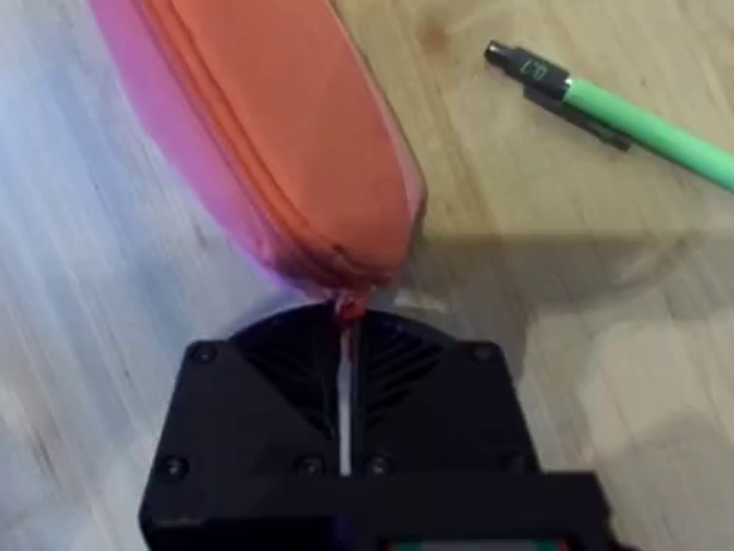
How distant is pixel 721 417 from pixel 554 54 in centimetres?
15.2

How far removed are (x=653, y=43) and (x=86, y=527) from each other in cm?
33.2

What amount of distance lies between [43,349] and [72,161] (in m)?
0.094

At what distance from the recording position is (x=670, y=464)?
226 millimetres

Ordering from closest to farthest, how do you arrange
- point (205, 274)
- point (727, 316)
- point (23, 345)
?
1. point (727, 316)
2. point (205, 274)
3. point (23, 345)

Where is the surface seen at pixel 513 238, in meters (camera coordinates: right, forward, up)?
(0.058, 0.226, 0.015)

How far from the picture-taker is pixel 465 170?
0.743ft

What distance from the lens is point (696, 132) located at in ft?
0.694

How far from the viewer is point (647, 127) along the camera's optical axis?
207mm

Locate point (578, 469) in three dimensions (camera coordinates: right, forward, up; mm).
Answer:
(85, 231, -78)

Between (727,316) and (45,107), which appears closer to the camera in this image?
(727,316)

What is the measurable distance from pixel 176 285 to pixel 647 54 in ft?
0.702

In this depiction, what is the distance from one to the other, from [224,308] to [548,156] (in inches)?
5.94

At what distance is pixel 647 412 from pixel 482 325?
0.071m

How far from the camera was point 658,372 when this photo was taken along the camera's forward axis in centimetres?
22.3

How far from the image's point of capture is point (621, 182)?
218mm

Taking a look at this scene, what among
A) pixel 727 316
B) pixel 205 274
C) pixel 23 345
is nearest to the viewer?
pixel 727 316

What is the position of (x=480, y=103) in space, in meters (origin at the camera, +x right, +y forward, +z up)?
(0.045, 0.223, 0.068)

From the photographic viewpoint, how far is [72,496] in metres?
0.275

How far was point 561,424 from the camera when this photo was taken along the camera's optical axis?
0.757 feet

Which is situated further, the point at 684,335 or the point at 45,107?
the point at 45,107

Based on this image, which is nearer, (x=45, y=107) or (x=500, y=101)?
(x=500, y=101)

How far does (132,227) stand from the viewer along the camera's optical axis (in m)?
0.253
